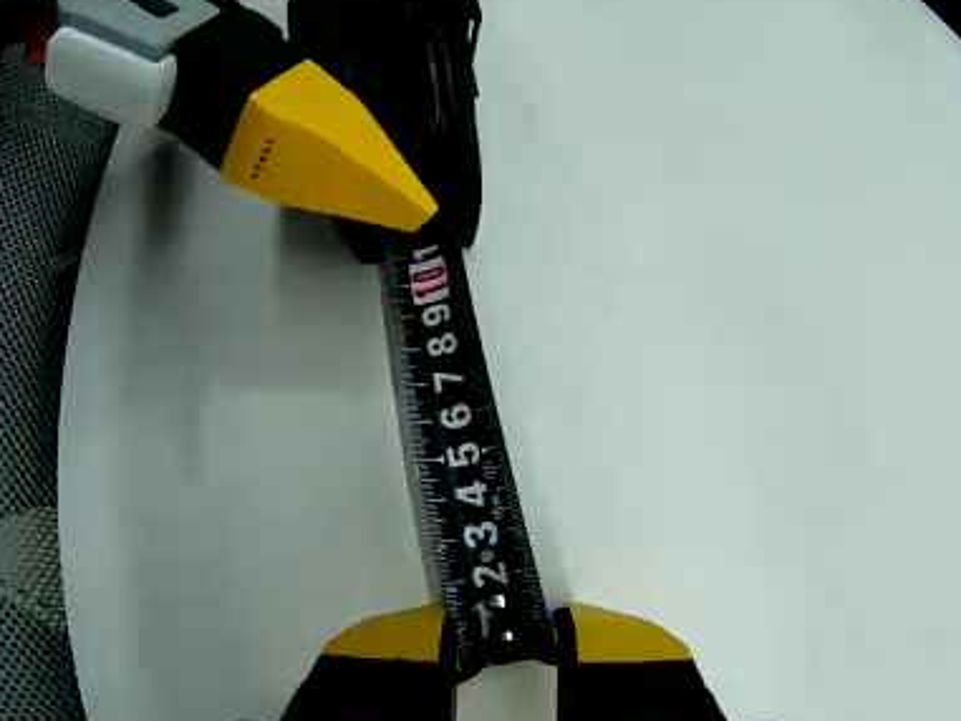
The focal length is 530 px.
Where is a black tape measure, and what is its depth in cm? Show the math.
Position in the image: (470, 520)
Endpoints: (410, 468), (503, 445)
Apparent size = √((503 - 410)² + (468 - 445)²) = 96 px
Real size ≈ 2.2 cm
Depth = focal length × real size / apparent size = 530 × 2.2 / 96 = 12.1 cm
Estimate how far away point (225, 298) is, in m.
0.161
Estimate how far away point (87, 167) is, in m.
0.190
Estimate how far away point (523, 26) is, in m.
0.206
